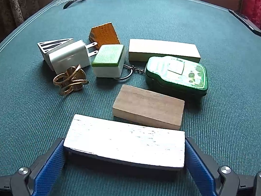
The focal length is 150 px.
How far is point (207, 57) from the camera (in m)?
0.188
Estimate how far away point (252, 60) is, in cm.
19.4
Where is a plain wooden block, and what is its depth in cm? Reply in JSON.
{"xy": [148, 107], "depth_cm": 12.5}
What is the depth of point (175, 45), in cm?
17.8
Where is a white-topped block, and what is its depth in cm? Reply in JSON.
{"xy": [124, 142], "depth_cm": 10.3}
